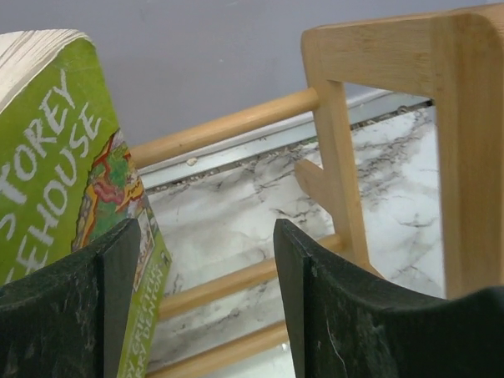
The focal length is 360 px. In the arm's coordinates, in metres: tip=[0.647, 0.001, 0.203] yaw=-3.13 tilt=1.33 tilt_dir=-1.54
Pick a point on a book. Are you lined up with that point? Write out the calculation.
Book: pixel (3, 180)
Going straight down, the gripper lands at: (224, 286)
Error right in the picture ≈ -0.061 m
Error up in the picture ≈ 0.003 m
Picture right, in the arm's axes = (cos(yaw), sin(yaw)) = (cos(-3.13), sin(-3.13)) = (-1.000, -0.012)
Picture up, in the arm's axes = (-sin(yaw), cos(yaw)) = (0.012, -1.000)
Move = error right × picture right + error up × picture up = -0.061 × (-1.000, -0.012) + 0.003 × (0.012, -1.000) = (0.061, -0.002) m
Target = tip + move = (0.647, 0.001) + (0.061, -0.002) = (0.708, -0.001) m
Length of the move = √(0.061² + (-0.002)²) = 0.061 m
Lined up (within 0.02 m)? 0.061 ≥ 0.02, so no
